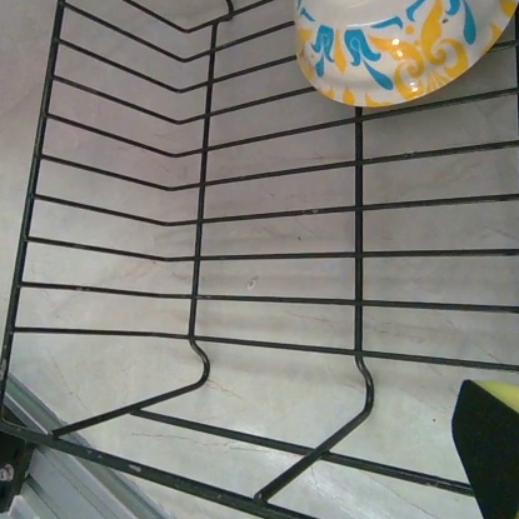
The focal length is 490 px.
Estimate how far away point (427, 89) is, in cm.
24.7
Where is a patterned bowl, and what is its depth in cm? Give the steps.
Pixel: (403, 3)
Edges: (295, 13), (513, 13)
Apparent size = 513 - 295 = 218 px
True size ≈ 10.3 cm
Depth = focal length * true size / apparent size = 490 * 10.3 / 218 = 23.2 cm
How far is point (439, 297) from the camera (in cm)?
25.3
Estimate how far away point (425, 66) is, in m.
0.238
